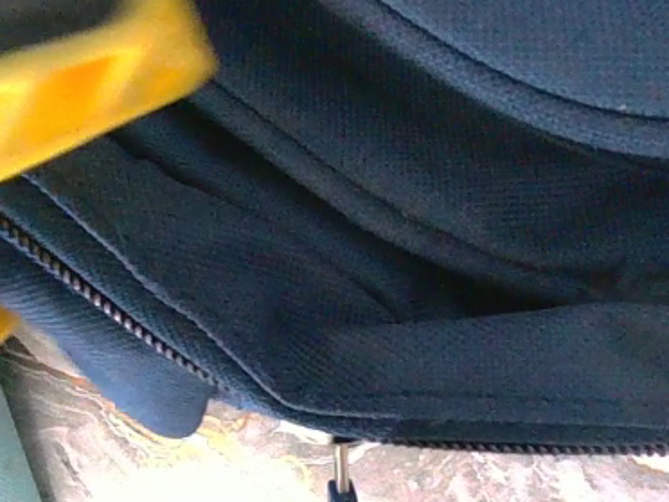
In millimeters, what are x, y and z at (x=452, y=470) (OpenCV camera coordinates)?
(27, 50, 157)

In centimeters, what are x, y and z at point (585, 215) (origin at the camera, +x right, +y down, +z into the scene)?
(4.3, -0.6, 12.0)

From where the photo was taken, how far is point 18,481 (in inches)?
7.04

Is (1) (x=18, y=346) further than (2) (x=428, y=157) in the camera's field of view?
Yes

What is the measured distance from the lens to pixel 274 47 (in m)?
0.117

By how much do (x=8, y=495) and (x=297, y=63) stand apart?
0.134 meters

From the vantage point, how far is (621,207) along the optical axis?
0.119 metres

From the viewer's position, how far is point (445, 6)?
0.107 meters

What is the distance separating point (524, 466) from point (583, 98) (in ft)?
0.279

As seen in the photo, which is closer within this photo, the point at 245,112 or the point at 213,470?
the point at 245,112

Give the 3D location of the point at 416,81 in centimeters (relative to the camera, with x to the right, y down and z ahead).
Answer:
(1.3, -2.8, 11.6)

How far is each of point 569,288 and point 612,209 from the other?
1.5 centimetres

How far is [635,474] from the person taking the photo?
0.148 meters

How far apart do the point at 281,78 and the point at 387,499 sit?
98mm

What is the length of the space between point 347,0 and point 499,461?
0.337 ft

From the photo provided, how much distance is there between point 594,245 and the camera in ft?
0.397

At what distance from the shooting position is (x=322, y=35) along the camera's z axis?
0.115m

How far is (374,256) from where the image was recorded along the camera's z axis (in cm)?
12.4

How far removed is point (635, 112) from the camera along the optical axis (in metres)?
0.106

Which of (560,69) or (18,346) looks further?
(18,346)

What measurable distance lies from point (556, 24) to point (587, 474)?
0.096m
